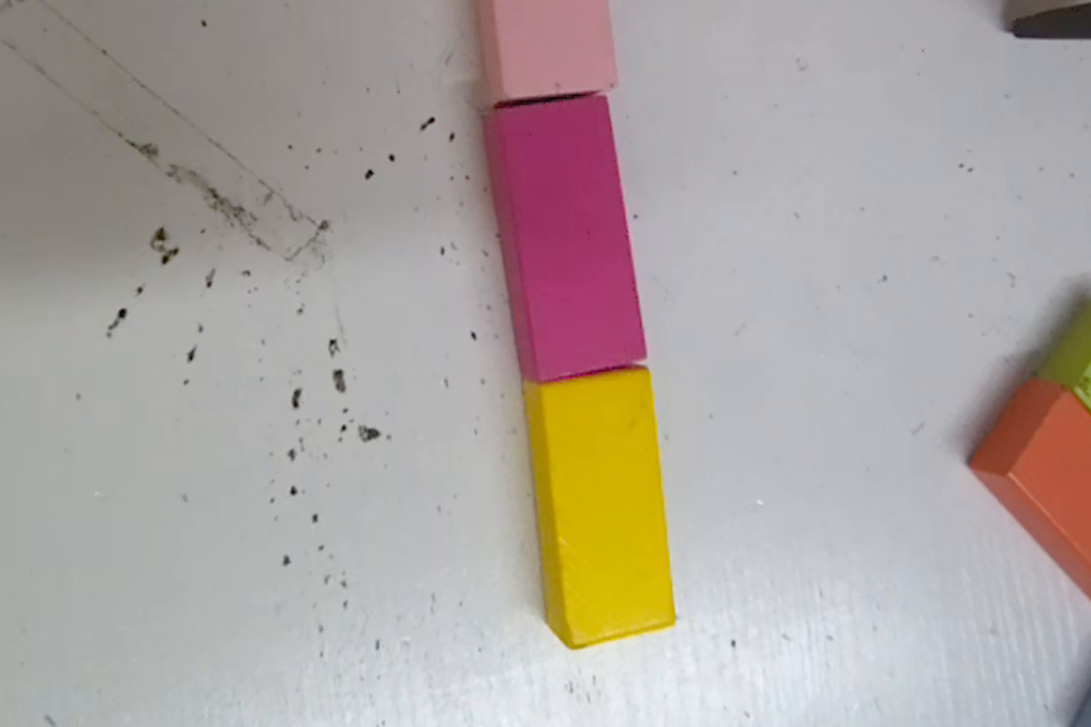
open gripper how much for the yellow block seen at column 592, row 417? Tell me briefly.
3.0 cm wide.
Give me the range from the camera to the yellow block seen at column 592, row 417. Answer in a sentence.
It's 23.6 cm away.
